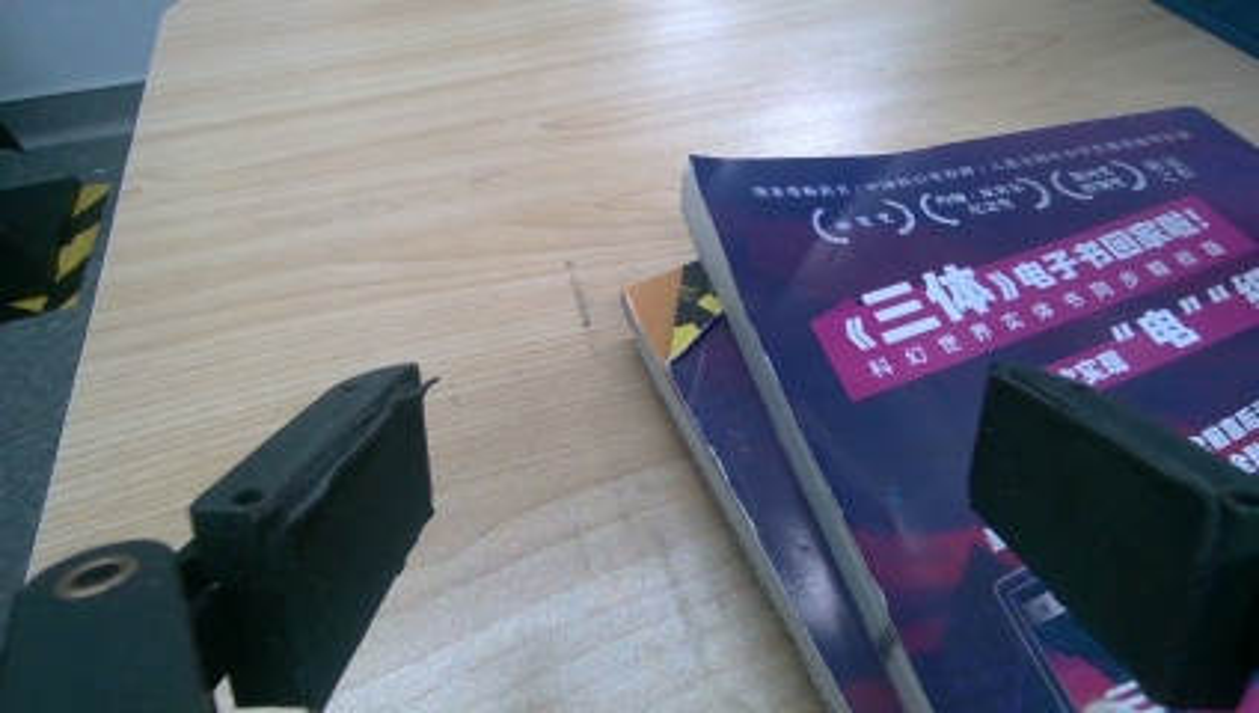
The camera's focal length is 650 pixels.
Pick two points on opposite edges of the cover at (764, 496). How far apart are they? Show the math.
Physical size ≈ 1.8 cm
Endpoints: (724, 515), (797, 482)
Apparent size = √((797 - 724)² + (515 - 482)²) = 80 px
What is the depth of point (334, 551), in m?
0.069
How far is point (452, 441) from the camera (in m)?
0.176
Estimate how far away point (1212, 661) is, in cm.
6.2
